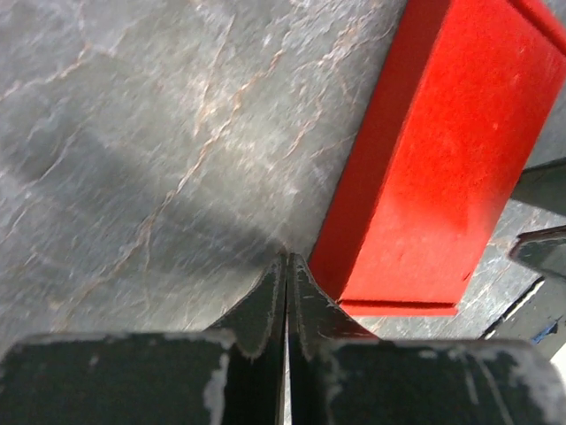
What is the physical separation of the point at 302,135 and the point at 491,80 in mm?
72

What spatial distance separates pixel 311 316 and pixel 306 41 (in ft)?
0.289

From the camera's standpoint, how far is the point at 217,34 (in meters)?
0.111

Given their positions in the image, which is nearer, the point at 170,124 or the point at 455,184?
the point at 170,124

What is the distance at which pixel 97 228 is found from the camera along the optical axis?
11.5 centimetres

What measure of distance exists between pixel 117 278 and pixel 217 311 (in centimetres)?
4.0

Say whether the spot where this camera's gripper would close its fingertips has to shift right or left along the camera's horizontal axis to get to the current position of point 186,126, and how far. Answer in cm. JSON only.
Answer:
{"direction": "left", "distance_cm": 3.1}

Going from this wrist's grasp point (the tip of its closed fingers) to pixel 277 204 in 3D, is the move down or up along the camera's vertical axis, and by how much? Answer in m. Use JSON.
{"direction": "up", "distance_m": 0.022}

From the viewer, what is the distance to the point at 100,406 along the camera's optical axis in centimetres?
3.0

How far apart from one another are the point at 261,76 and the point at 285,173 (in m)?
0.035

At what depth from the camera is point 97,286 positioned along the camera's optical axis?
4.76 inches

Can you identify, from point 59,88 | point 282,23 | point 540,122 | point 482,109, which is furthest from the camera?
point 540,122

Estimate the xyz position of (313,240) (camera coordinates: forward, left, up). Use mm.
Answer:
(157, -13, -11)

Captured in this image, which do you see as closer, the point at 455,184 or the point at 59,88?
the point at 59,88

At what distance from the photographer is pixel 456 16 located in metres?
0.120

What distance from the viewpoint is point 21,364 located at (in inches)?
1.30

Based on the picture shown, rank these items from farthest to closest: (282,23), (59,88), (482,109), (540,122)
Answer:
(540,122)
(482,109)
(282,23)
(59,88)

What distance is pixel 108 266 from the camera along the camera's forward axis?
0.394ft

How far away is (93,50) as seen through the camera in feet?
0.323

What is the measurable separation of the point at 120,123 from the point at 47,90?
0.019 metres

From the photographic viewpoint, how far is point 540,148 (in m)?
0.215

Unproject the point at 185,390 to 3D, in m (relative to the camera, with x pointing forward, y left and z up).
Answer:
(0.031, 0.008, -0.014)

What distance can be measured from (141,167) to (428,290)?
126mm

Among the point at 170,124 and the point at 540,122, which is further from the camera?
the point at 540,122

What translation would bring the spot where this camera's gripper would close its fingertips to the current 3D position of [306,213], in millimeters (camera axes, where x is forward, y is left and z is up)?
(1, -8, 18)

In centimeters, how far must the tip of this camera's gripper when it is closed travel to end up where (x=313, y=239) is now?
1.5

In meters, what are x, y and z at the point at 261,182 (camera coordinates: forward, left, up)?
(0.135, 0.008, 0.010)
